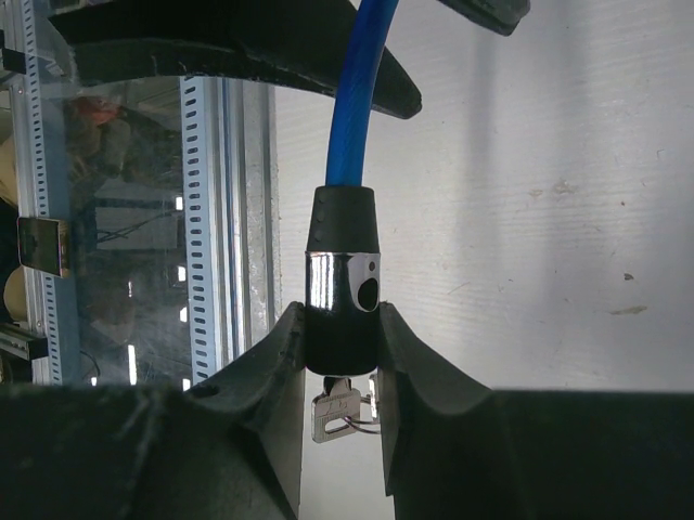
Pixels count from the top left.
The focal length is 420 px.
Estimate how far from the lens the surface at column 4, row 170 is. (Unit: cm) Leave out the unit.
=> 69.6
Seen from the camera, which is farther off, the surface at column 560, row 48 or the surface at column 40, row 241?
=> surface at column 40, row 241
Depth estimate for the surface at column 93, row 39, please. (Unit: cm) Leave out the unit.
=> 11.6
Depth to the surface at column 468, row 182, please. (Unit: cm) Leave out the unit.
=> 24.2
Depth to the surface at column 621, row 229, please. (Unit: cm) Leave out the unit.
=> 20.1
